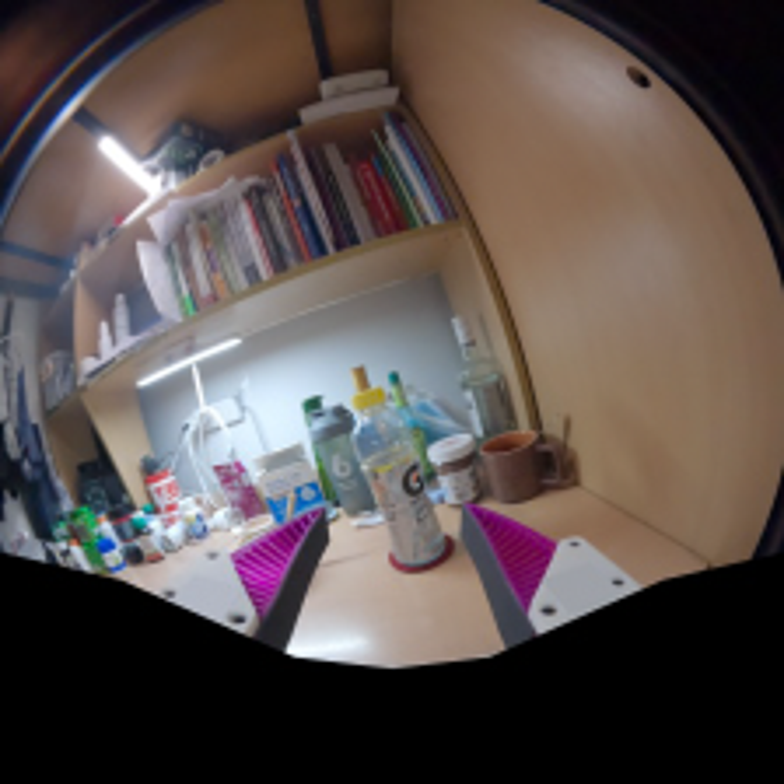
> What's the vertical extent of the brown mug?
0.093 m.
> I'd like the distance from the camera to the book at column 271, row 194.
0.524 m.
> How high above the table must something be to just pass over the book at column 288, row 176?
0.772 m.
